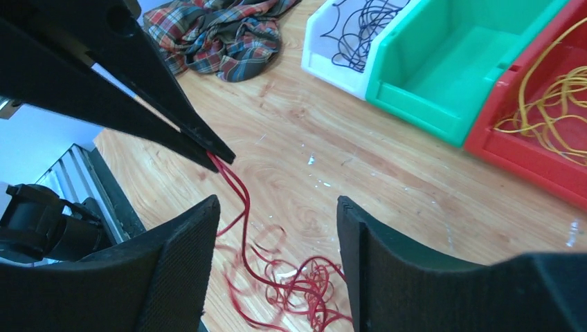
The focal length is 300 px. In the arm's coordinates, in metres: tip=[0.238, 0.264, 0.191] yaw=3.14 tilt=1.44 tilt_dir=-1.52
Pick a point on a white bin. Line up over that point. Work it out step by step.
White bin: at (349, 79)
Where the gripper would land: (356, 275)
Offset right in the picture ≈ 0.026 m (as if seen from straight overhead; perspective puts the point's pixel left of the landing spot)
Offset up in the picture ≈ 0.219 m
Picture right, in the arm's axes = (cos(yaw), sin(yaw)) = (cos(3.14), sin(3.14)) = (-1.000, 0.002)
Picture up, in the arm's axes = (-sin(yaw), cos(yaw)) = (-0.002, -1.000)
Move = offset right * picture right + offset up * picture up = 0.026 * (-1.000, 0.002) + 0.219 * (-0.002, -1.000) = (-0.026, -0.219) m
New position = tip + move = (0.238, 0.264) + (-0.026, -0.219) = (0.212, 0.045) m
Length of the move = sqrt((-0.026)^2 + (-0.219)^2) = 0.221 m
Lined up before moving (within 0.02 m)? 0.221 >= 0.02, so no
